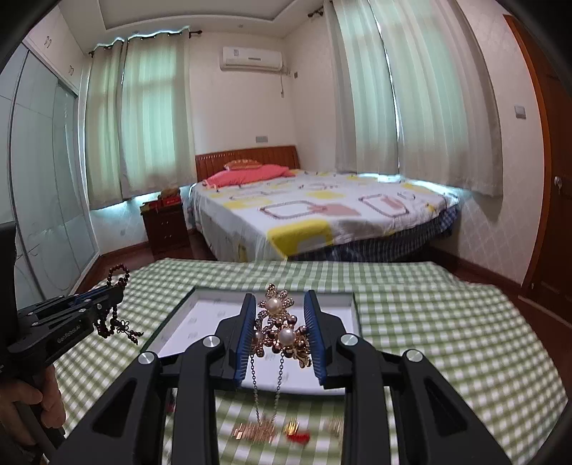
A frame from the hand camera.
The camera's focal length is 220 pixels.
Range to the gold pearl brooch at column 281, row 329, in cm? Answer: It's about 11.3 cm away.
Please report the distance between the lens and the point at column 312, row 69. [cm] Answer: Maybe 204.5 cm.
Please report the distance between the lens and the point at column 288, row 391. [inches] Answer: Approximately 8.4 in.
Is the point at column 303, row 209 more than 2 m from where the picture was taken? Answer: no
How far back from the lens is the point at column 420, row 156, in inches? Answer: 50.4 in from the camera.
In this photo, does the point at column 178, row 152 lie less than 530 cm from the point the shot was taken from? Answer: yes
